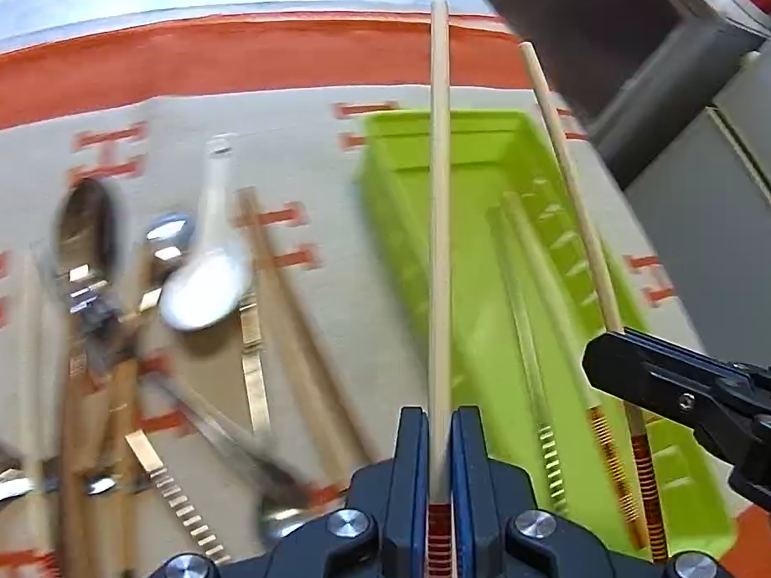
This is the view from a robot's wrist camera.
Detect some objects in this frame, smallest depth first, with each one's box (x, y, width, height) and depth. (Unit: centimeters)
metal spoon: [54, 178, 64, 161]; 21.4 cm
metal spoon: [159, 136, 93, 196]; 23.7 cm
green plastic tray: [360, 110, 375, 446]; 34.2 cm

